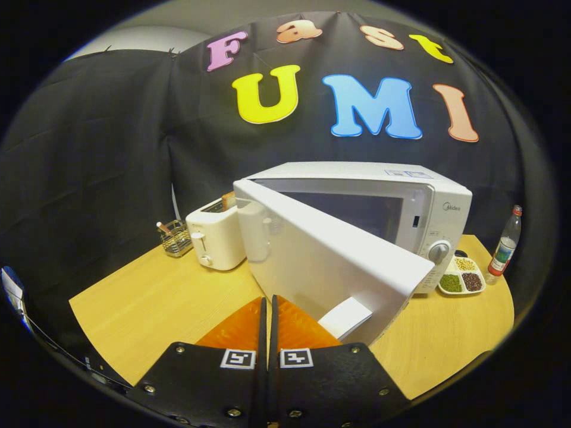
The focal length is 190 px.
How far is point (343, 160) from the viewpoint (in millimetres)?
674

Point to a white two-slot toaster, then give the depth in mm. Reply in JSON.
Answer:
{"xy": [215, 241], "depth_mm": 421}

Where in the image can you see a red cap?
(518, 211)

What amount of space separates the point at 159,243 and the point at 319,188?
964 millimetres

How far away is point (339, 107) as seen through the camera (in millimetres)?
599

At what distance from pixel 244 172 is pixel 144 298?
0.681 metres

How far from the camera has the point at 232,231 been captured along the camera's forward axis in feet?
1.456

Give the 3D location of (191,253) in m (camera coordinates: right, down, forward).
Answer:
(-0.294, 0.142, 0.553)

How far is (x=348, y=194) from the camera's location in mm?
297

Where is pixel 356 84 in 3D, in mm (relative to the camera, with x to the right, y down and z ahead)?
(275, -556, 534)

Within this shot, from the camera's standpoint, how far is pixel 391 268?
0.094m

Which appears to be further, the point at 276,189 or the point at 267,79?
the point at 267,79

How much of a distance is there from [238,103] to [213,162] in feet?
1.135

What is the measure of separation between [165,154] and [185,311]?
3.073 feet

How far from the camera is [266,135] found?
0.740 metres

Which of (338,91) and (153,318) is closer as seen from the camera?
(153,318)

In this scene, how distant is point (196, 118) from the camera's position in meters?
0.786

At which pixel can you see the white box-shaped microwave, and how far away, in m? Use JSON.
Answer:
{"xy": [422, 202], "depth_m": 0.246}

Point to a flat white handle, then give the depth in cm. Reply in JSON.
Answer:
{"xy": [345, 317], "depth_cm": 10.4}

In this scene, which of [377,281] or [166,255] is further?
[166,255]

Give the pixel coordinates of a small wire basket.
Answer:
[176, 237]

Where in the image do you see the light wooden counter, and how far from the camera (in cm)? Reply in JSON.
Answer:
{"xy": [154, 304], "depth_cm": 32.3}

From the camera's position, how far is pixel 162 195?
2.913ft
